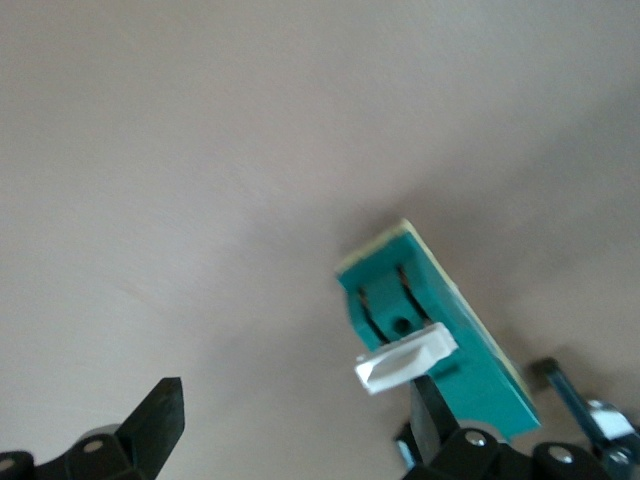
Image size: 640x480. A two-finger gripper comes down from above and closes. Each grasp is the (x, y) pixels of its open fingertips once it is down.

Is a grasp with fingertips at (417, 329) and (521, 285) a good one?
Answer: No

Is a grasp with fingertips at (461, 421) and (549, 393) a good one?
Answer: No

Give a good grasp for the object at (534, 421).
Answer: [[347, 358], [486, 303]]

